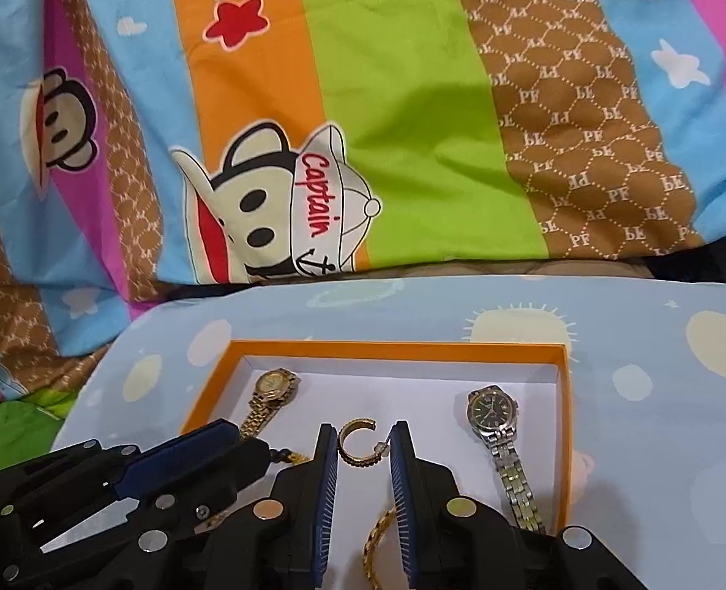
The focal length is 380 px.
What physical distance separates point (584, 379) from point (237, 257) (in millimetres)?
330

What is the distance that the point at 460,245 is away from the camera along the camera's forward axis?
1.003ft

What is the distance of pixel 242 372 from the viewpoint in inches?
9.67

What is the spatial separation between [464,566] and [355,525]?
116mm

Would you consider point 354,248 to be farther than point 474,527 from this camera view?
Yes

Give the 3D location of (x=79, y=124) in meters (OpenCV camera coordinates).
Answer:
(-0.430, -0.281, 0.420)

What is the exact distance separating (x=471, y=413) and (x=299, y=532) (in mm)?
125

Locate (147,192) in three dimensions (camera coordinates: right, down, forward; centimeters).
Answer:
(-28.0, -14.3, 42.8)

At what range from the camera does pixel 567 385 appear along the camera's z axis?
150mm

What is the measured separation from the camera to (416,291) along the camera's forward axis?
0.867 ft

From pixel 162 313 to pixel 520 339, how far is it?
0.351m

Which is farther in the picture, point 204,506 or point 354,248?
point 354,248

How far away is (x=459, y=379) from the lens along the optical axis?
0.197m

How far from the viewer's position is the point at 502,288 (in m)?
0.242

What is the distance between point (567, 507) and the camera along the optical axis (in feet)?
0.358

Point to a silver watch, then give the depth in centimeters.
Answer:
[497, 446], 16.1 centimeters

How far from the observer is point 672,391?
0.486 feet

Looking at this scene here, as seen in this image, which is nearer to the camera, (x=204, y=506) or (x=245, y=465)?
(x=204, y=506)
